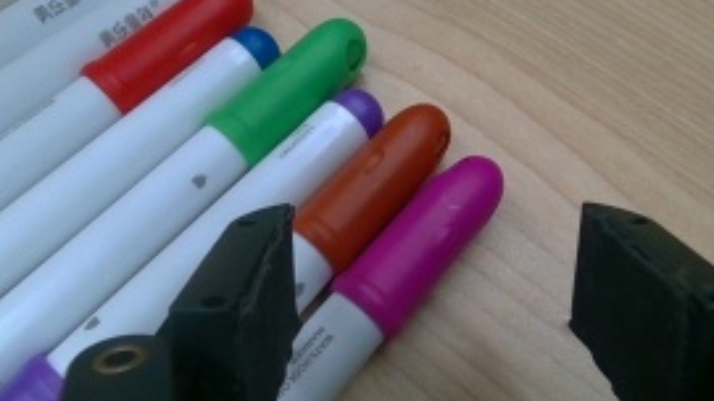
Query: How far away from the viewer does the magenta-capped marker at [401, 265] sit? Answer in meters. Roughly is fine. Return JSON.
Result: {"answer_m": 0.12}
